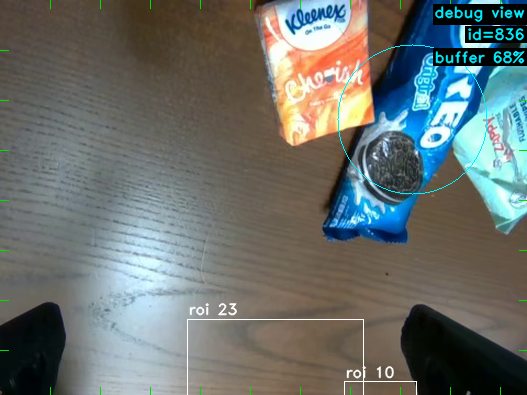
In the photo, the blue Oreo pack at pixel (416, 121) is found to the right of the gripper.
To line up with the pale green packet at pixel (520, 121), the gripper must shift right.
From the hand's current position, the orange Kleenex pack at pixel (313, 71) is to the right.
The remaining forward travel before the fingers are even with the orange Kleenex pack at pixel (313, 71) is 124 millimetres.
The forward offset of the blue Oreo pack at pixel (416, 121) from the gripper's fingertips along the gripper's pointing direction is 137 millimetres.
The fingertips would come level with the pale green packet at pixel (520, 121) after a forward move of 147 millimetres.
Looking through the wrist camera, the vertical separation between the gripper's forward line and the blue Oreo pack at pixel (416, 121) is 21 millimetres up.
